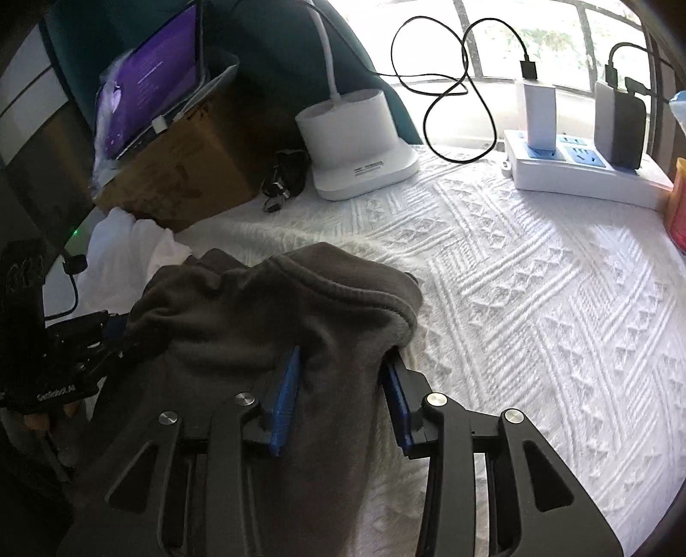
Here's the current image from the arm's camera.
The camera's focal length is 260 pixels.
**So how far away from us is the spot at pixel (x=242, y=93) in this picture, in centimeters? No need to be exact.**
25

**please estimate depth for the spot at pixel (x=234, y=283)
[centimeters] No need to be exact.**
16

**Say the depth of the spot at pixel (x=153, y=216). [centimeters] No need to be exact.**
29

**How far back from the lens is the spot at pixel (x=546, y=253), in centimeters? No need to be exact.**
13

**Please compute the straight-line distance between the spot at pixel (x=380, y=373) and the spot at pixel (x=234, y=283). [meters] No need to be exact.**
0.11

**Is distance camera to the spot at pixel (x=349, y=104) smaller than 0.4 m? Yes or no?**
Yes

